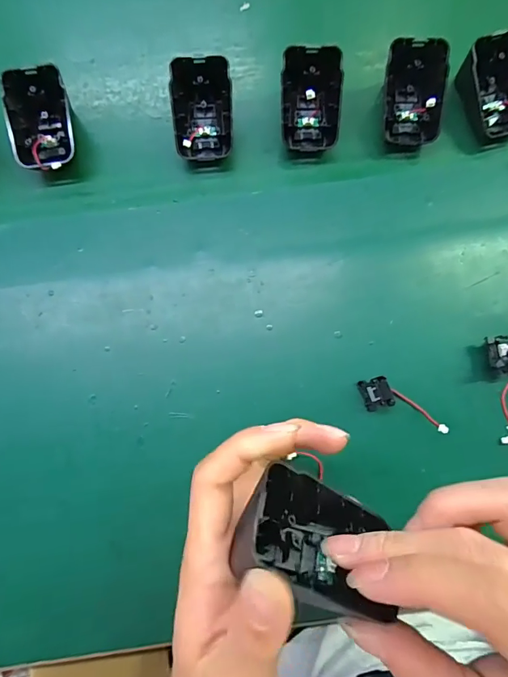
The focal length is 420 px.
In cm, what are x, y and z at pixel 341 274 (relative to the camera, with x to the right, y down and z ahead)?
(6.4, -4.7, 30.3)

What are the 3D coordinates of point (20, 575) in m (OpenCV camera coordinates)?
(-0.155, 0.157, 0.277)

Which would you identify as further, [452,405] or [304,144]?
[304,144]

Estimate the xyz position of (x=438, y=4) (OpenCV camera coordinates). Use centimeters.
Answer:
(33.3, -60.2, 75.2)

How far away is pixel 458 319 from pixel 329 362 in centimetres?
9.8

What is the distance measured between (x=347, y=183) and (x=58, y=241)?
22.2cm

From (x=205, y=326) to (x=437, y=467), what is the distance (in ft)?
0.608

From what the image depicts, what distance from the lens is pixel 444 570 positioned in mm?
140

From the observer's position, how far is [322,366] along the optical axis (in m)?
0.293

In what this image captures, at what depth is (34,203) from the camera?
1.056 ft

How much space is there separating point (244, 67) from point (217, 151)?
8.3 centimetres

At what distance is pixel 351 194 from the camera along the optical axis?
0.315 m

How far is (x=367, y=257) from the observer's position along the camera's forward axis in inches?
12.00

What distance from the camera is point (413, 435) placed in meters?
0.285

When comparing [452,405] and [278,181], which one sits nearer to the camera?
[452,405]

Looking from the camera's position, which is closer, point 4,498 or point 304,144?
point 4,498

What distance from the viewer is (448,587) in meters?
0.136

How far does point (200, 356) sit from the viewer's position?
29.2cm

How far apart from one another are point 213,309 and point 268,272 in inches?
1.89

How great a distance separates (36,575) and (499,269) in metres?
0.384

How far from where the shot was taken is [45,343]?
295 millimetres
